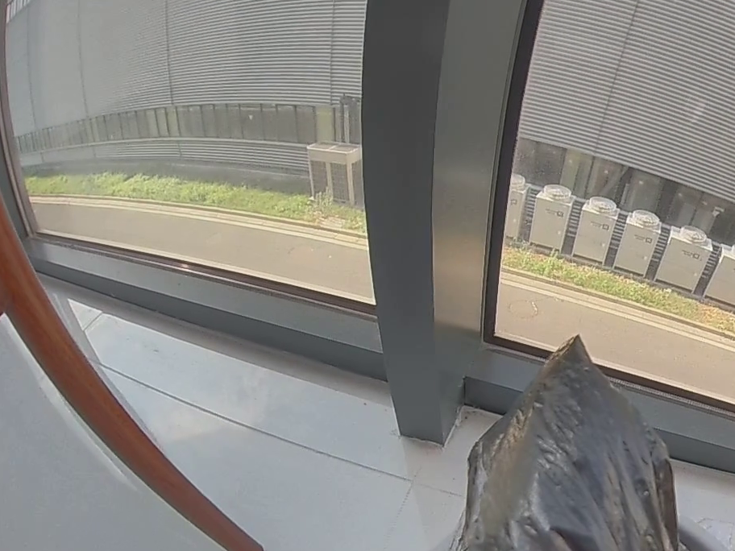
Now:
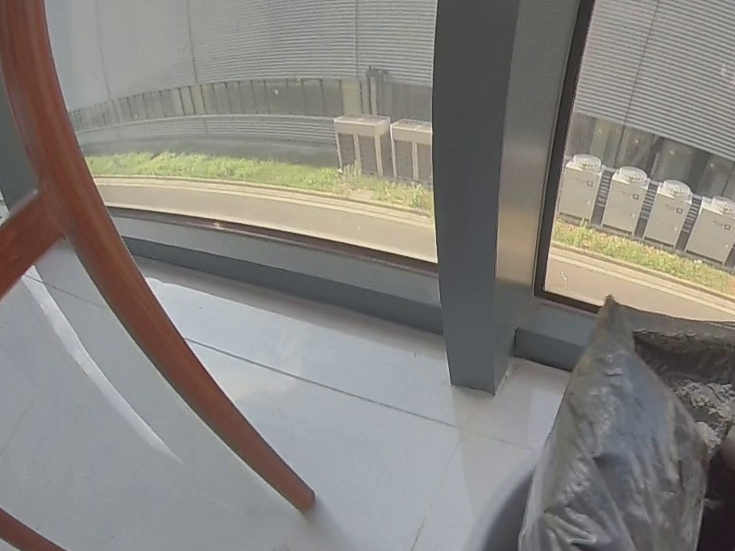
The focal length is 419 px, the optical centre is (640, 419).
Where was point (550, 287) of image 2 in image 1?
[503, 328]
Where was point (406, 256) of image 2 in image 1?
[360, 302]
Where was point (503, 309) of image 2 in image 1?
[450, 356]
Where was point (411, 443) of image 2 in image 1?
[363, 493]
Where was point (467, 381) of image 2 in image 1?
[415, 431]
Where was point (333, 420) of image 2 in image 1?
[284, 469]
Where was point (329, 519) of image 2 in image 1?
out of view
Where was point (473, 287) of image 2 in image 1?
[418, 333]
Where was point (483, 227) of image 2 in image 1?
[423, 272]
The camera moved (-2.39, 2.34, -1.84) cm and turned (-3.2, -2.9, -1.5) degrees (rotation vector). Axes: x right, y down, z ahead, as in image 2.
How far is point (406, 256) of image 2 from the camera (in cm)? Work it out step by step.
Match in image 1: (360, 302)
Lens distortion: too large to triangulate
Depth by eye ≈ 54.1 cm
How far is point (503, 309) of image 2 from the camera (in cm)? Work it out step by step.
Match in image 1: (450, 356)
Lens distortion: too large to triangulate
Depth by eye ≈ 44.9 cm
